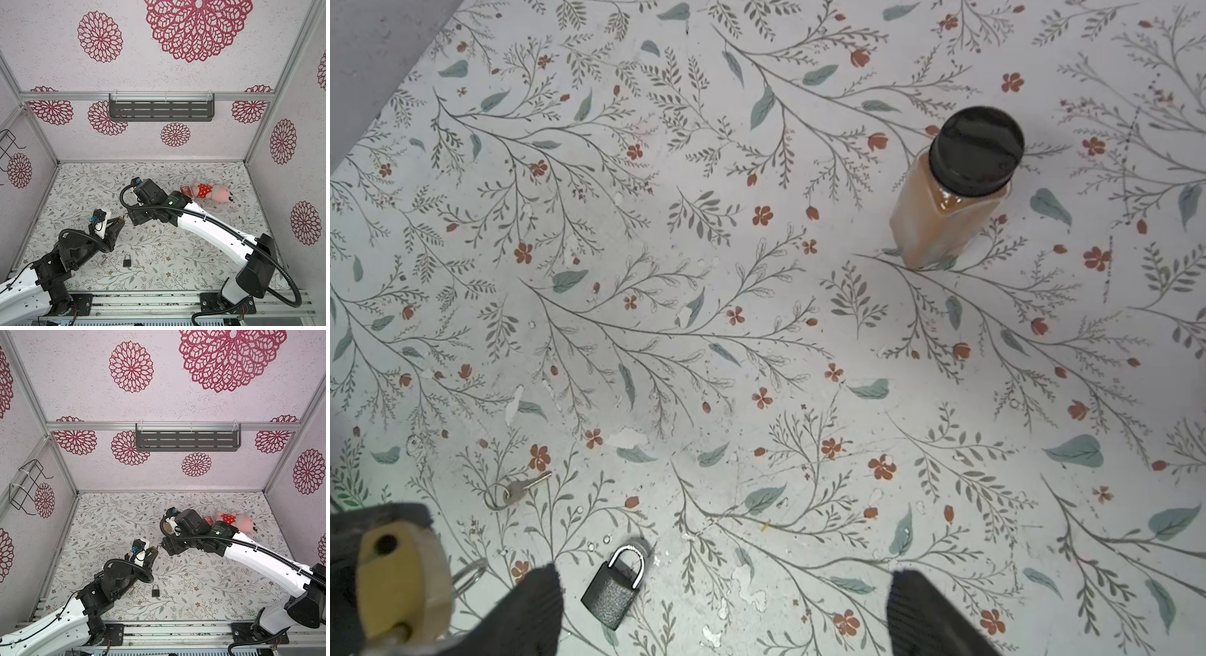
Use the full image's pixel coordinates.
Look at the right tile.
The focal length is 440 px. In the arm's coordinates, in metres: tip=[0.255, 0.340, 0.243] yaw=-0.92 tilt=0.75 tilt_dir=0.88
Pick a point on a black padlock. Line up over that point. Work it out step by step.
Black padlock: at (614, 587)
Where the gripper would land: (786, 507)
Error right in the image ≈ -0.118 m
Error up in the image ≈ -0.050 m
Image right, in the arm's axes = (cos(yaw), sin(yaw)) = (cos(-0.92), sin(-0.92)) = (0.606, -0.796)
Image up, in the arm's axes = (-sin(yaw), cos(yaw)) = (0.796, 0.606)
Move = error right · image right + error up · image up = -0.118 · (0.606, -0.796) + (-0.050) · (0.796, 0.606) = (-0.111, 0.064) m
Target = tip + move = (0.255, 0.340) + (-0.111, 0.064) = (0.144, 0.404) m
Length of the move = √((-0.111)² + 0.064²) = 0.128 m
Already lined up (within 0.02 m)? 0.128 ≥ 0.02, so no
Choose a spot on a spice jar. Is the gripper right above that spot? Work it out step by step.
Spice jar: at (956, 186)
Where the gripper would land: (786, 507)
Error right in the image ≈ 0.101 m
Error up in the image ≈ 0.159 m
Image right, in the arm's axes = (cos(yaw), sin(yaw)) = (cos(-0.92), sin(-0.92)) = (0.606, -0.796)
Image up, in the arm's axes = (-sin(yaw), cos(yaw)) = (0.796, 0.606)
Move = error right · image right + error up · image up = 0.101 · (0.606, -0.796) + 0.159 · (0.796, 0.606) = (0.188, 0.016) m
Target = tip + move = (0.255, 0.340) + (0.188, 0.016) = (0.443, 0.356) m
Length of the move = √(0.188² + 0.016²) = 0.189 m
Lined up (within 0.02 m)? 0.189 ≥ 0.02, so no
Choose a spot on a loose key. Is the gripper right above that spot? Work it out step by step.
Loose key: at (515, 490)
Where the gripper would land: (786, 507)
Error right in the image ≈ -0.207 m
Error up in the image ≈ 0.009 m
Image right, in the arm's axes = (cos(yaw), sin(yaw)) = (cos(-0.92), sin(-0.92)) = (0.606, -0.796)
Image up, in the arm's axes = (-sin(yaw), cos(yaw)) = (0.796, 0.606)
Move = error right · image right + error up · image up = -0.207 · (0.606, -0.796) + 0.009 · (0.796, 0.606) = (-0.118, 0.170) m
Target = tip + move = (0.255, 0.340) + (-0.118, 0.170) = (0.137, 0.510) m
Length of the move = √((-0.118)² + 0.170²) = 0.207 m
Lined up (within 0.02 m)? 0.207 ≥ 0.02, so no
